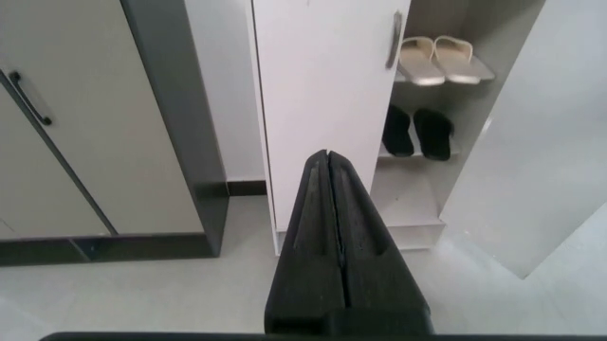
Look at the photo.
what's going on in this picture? A dark gripper points toward pale cabinets on a light floor, and one open cabinet has footwear on its shelves.
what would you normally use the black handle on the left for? pulling the door open
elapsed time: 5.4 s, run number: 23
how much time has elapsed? The elapsed time is 5.4 s.
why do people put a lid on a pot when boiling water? A lid traps heat, so the water boils faster.
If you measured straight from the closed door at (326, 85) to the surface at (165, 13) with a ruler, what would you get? 13.1 inches
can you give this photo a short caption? A robot gripper faces a white cabinet with one side open.
